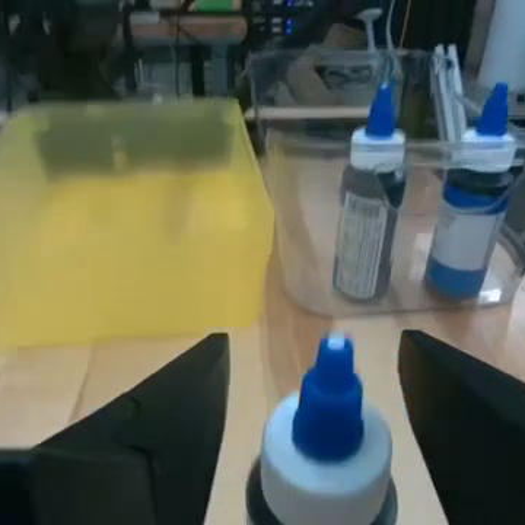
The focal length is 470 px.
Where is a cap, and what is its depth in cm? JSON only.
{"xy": [327, 417], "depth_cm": 8.6}
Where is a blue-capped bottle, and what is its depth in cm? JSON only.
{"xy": [321, 483], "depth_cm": 8.6}
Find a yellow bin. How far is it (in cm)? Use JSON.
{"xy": [114, 219], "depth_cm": 38.1}
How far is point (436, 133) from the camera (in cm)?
44.3
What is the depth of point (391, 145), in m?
0.235
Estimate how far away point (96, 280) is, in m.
0.236
